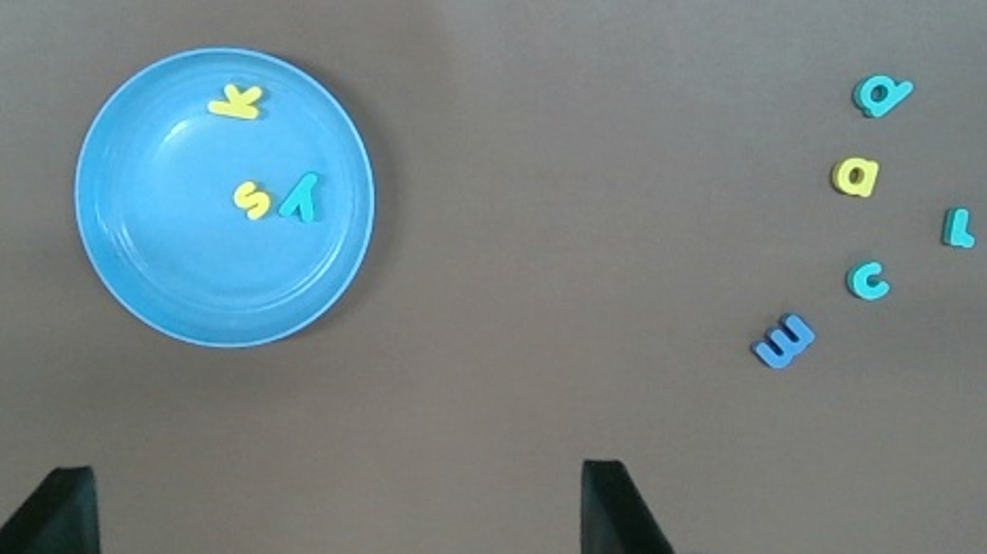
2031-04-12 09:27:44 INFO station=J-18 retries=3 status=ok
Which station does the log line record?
The log line records station J-18.
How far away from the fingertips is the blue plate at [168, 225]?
42.3cm from the fingertips.
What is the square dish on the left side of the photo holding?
The dish is round, and holds letters.
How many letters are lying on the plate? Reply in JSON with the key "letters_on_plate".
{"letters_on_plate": 3}
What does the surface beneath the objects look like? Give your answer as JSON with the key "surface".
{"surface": "plain, flat, greyish-brown"}
